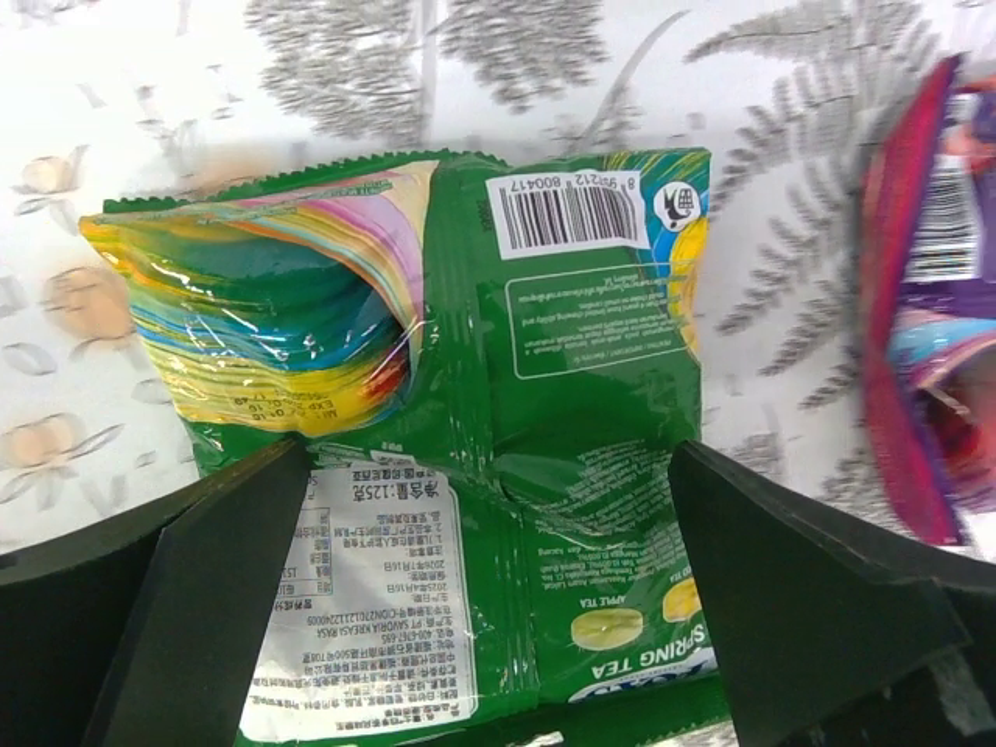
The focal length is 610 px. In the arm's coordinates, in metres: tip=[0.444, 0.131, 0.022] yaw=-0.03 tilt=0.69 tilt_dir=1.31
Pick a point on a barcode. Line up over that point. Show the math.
Barcode: at (950, 237)
Spot straight below the gripper: (486, 457)
Error right in the image ≈ 0.115 m
Error up in the image ≈ 0.054 m
Image right, in the arm's axes = (cos(yaw), sin(yaw)) = (cos(-0.03), sin(-0.03)) = (1.000, -0.030)
Image up, in the arm's axes = (-sin(yaw), cos(yaw)) = (0.030, 1.000)
Move = error right × image right + error up × image up = 0.115 × (1.000, -0.030) + 0.054 × (0.030, 1.000) = (0.117, 0.051) m
Goal = tip + move = (0.444, 0.131) + (0.117, 0.051) = (0.561, 0.182) m
Distance to move = √(0.117² + 0.051²) = 0.128 m
Lined up before the move (within 0.02 m)? 0.128 ≥ 0.02, so no
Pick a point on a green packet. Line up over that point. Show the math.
Green packet: at (464, 322)
Spot straight below the gripper: (486, 457)
Error right in the image ≈ -0.008 m
Error up in the image ≈ 0.036 m
Image right, in the arm's axes = (cos(yaw), sin(yaw)) = (cos(-0.03), sin(-0.03)) = (1.000, -0.030)
Image up, in the arm's axes = (-sin(yaw), cos(yaw)) = (0.030, 1.000)
Move = error right × image right + error up × image up = -0.008 × (1.000, -0.030) + 0.036 × (0.030, 1.000) = (-0.007, 0.036) m
Goal = tip + move = (0.444, 0.131) + (-0.007, 0.036) = (0.437, 0.167) m
Distance to move = √((-0.007)² + 0.036²) = 0.037 m
Lined up before the move (within 0.02 m)? 0.037 ≥ 0.02, so no
